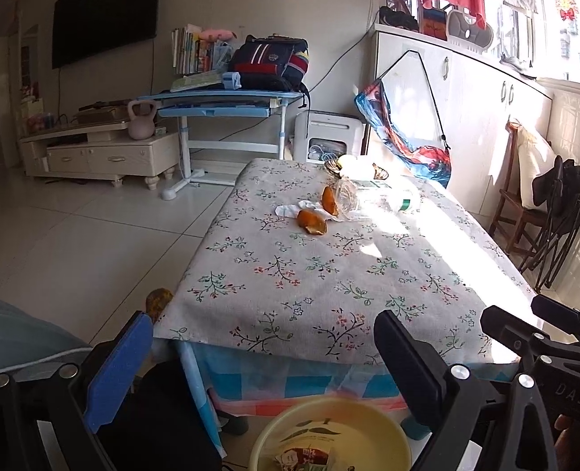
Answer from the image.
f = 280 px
**the depth at the spot at (x=259, y=194)?
[A] 0.49 metres
[B] 1.03 metres
[C] 2.15 metres
[D] 4.51 metres**
[A]

**please estimate depth for the spot at (x=184, y=175)
[A] 1.59 metres
[B] 1.10 metres
[C] 2.31 metres
[D] 0.76 metres**
[A]

**How far does the camera sit from the spot at (x=268, y=332)?
[A] 0.13 metres
[B] 0.26 metres**
[B]

